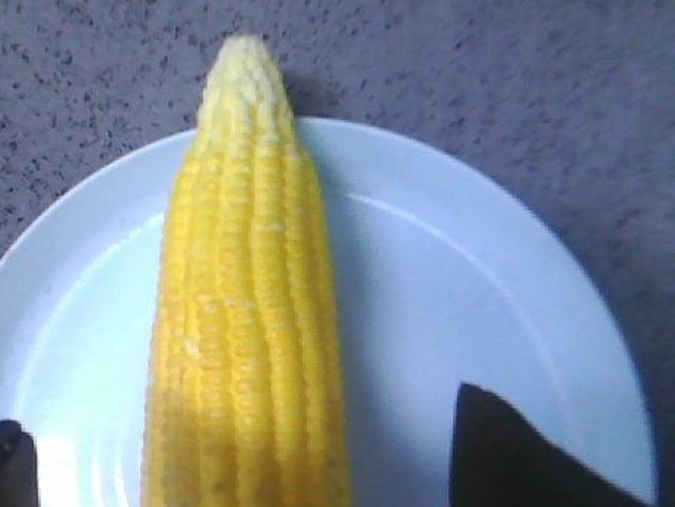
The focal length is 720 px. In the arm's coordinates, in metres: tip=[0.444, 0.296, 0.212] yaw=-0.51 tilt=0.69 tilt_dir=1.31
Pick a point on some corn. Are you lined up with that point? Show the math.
Corn: at (247, 377)
Where the gripper would land if lowered vertically: (291, 475)
Gap right in the image ~ -0.008 m
Gap up in the image ~ 0.021 m
Image right, in the arm's axes = (cos(yaw), sin(yaw)) = (cos(-0.51), sin(-0.51)) = (0.873, -0.488)
Image up, in the arm's axes = (-sin(yaw), cos(yaw)) = (0.488, 0.873)
Move = gap right * image right + gap up * image up = -0.008 * (0.873, -0.488) + 0.021 * (0.488, 0.873) = (0.003, 0.022) m
Target = tip + move = (0.444, 0.296) + (0.003, 0.022) = (0.447, 0.318) m
Length of the move = sqrt(0.003**2 + 0.022**2) = 0.022 m
Lined up (within 0.02 m)? 0.022 >= 0.02, so no
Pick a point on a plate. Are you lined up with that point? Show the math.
Plate: at (459, 273)
Where the gripper would land if lowered vertically: (291, 475)
Gap right in the image ~ 0.042 m
Gap up in the image ~ 0.053 m
Image right, in the arm's axes = (cos(yaw), sin(yaw)) = (cos(-0.51), sin(-0.51)) = (0.873, -0.488)
Image up, in the arm's axes = (-sin(yaw), cos(yaw)) = (0.488, 0.873)
Move = gap right * image right + gap up * image up = 0.042 * (0.873, -0.488) + 0.053 * (0.488, 0.873) = (0.063, 0.026) m
Target = tip + move = (0.444, 0.296) + (0.063, 0.026) = (0.507, 0.322) m
Length of the move = sqrt(0.063**2 + 0.026**2) = 0.068 m
Lined up (within 0.02 m)? 0.068 >= 0.02, so no
